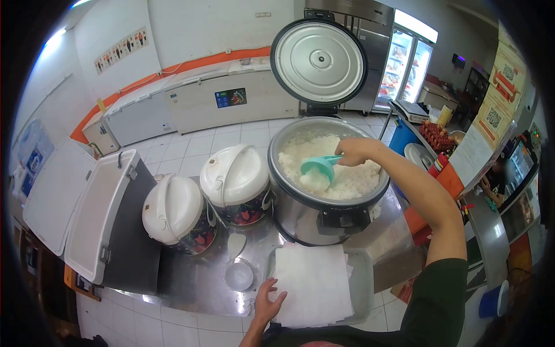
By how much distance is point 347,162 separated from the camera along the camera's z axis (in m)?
0.382

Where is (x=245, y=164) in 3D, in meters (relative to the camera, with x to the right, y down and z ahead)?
(-0.125, -0.064, 0.607)

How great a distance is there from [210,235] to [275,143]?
1.334 feet

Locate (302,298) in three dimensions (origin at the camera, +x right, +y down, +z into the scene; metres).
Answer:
(0.072, 0.392, 0.508)

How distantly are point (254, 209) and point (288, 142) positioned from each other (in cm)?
25.5

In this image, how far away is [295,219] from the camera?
595mm

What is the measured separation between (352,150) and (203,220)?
1.600ft

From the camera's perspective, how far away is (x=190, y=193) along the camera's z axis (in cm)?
52.2

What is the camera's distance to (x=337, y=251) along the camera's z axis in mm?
611

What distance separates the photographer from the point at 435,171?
0.897m

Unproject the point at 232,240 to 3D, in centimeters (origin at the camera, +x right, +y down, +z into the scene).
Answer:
(-19.0, 22.6, 65.4)

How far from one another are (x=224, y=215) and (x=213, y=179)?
0.450 feet

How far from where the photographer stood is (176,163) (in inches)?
81.98

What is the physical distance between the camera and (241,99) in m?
2.232

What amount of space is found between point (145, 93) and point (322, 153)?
3048 millimetres

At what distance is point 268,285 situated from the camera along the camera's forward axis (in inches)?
17.75

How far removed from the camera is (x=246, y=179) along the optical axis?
60.4 cm
